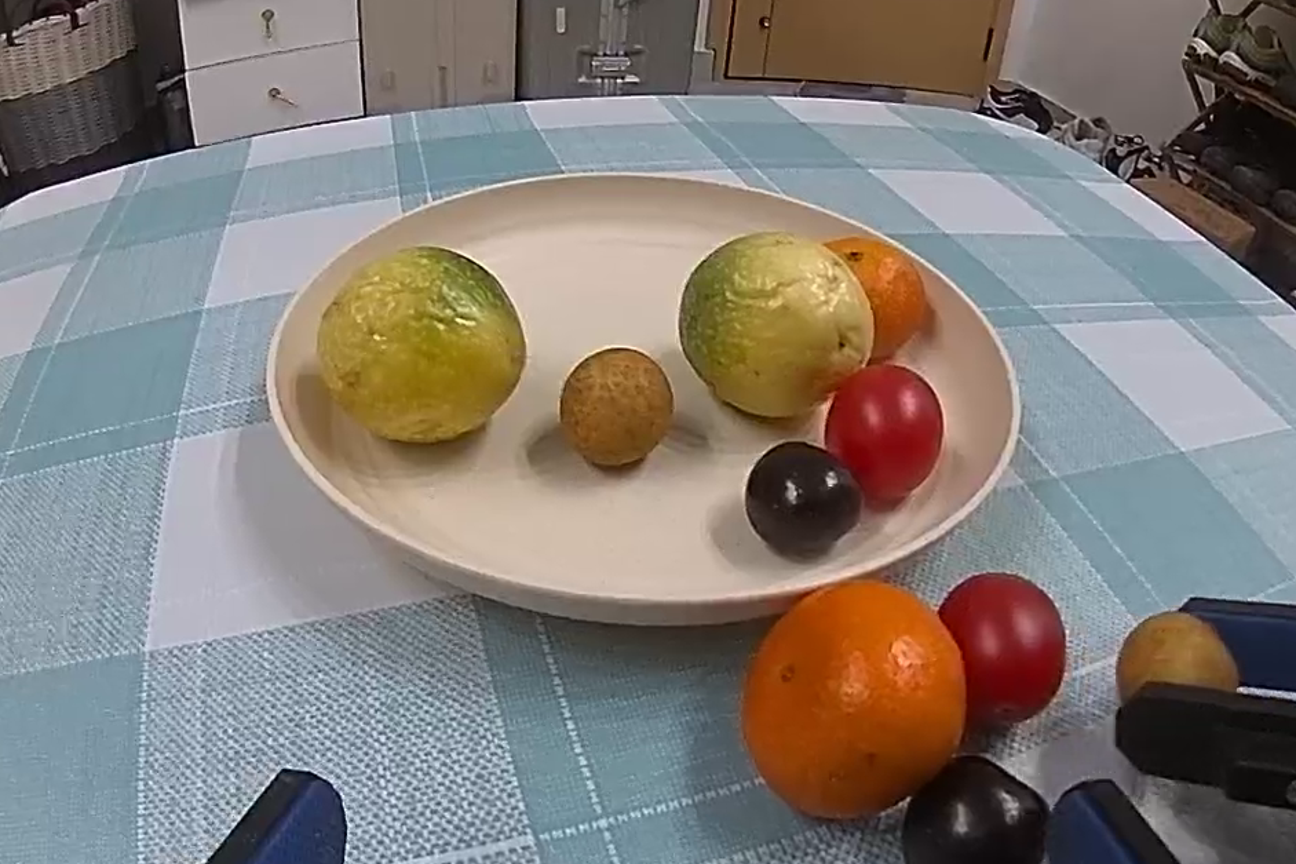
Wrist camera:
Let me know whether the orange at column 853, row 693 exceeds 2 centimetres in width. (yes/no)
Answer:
Yes
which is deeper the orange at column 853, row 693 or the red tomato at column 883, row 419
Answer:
The red tomato lies farther out.
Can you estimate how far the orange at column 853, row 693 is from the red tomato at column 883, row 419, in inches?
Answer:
Roughly 3.7 inches.
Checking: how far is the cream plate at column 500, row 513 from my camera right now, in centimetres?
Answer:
22.3 centimetres, roughly.
